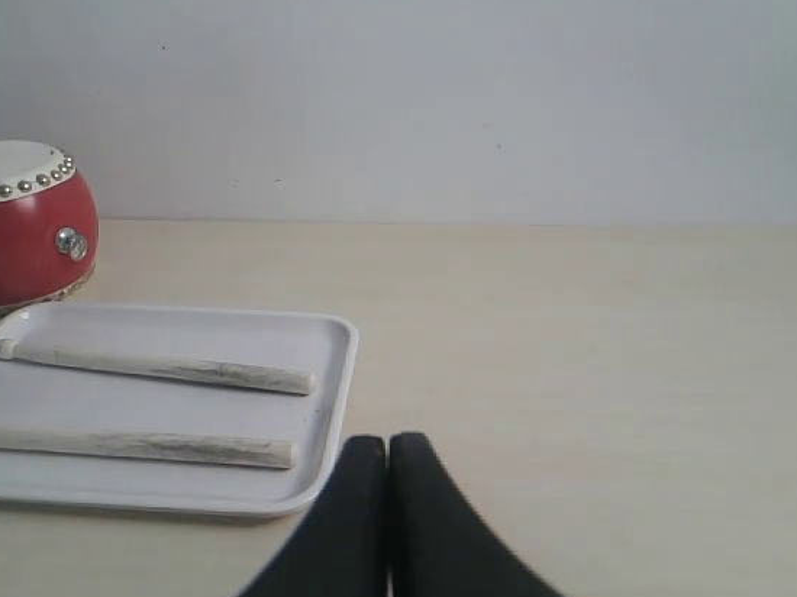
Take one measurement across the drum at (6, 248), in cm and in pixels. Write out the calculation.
True size ≈ 13.7 cm
Edges: (6, 141), (6, 312)
Size in the image = 312 - 141 = 171 px
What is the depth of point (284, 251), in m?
0.651
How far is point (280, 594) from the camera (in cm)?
7.3
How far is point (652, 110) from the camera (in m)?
0.628
